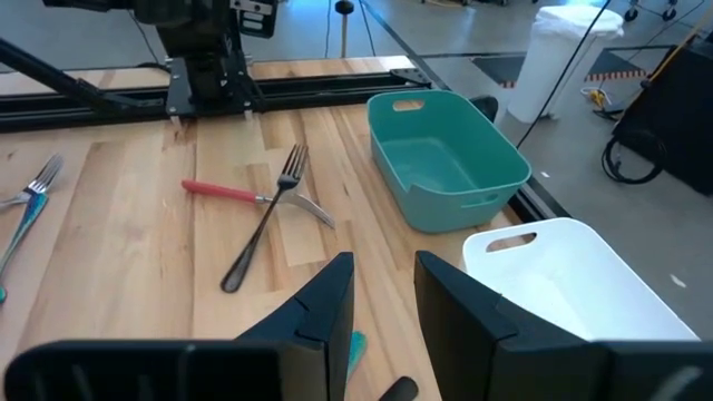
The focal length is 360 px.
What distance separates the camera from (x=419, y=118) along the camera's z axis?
20.74 inches

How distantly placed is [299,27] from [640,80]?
2742 millimetres

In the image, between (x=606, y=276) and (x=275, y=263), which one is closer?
(x=606, y=276)

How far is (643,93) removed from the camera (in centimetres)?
186.9

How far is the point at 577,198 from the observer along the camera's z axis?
174.9cm

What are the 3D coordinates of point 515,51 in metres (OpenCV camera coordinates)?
(1.361, -1.265, 3.028)

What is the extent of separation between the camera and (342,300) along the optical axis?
0.07 meters

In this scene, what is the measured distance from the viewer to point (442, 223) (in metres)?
0.40

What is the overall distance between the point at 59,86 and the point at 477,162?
22.13 inches

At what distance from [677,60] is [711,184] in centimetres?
63.5

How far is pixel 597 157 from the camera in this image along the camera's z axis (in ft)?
6.59

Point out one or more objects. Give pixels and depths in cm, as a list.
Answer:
- red-handled fork [241, 194]: 43.0 cm
- dark fork [264, 218]: 40.8 cm

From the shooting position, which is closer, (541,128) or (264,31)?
(264,31)

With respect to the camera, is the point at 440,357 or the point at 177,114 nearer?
the point at 440,357

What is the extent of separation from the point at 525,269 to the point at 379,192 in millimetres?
193

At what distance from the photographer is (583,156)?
6.590ft

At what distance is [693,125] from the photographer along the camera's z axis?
174.7cm

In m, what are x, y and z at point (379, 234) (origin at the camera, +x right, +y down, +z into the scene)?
(0.030, 0.037, 0.418)
